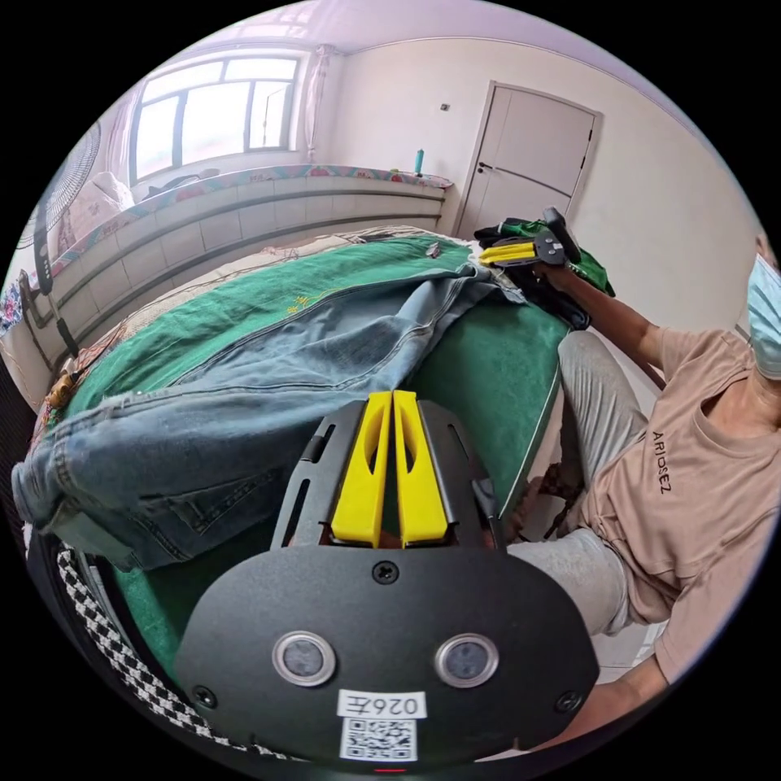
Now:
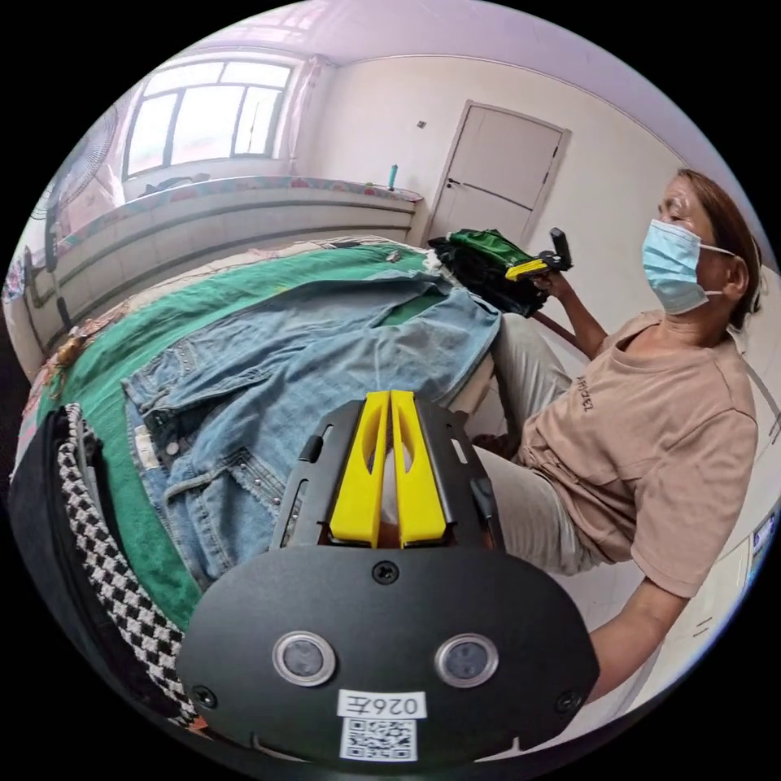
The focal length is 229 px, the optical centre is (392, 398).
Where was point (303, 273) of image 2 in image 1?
[329, 277]
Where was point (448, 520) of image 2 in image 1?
on the gripper
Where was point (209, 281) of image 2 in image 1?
[213, 293]
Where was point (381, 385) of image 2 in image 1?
hidden
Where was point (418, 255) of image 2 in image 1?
[461, 248]
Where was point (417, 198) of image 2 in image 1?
[447, 184]
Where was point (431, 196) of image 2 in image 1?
[462, 181]
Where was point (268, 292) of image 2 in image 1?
[285, 305]
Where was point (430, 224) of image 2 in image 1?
[462, 211]
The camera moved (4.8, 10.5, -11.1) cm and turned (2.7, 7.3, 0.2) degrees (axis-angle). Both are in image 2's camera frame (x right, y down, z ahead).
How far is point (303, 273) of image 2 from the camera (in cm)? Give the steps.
Match in image 1: (329, 277)
Lens distortion: too large to triangulate
Estimated depth: about 62.2 cm
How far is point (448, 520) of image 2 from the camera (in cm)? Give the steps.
Match in image 1: it moves with the camera, so can't triangulate
Estimated depth: about 6.4 cm
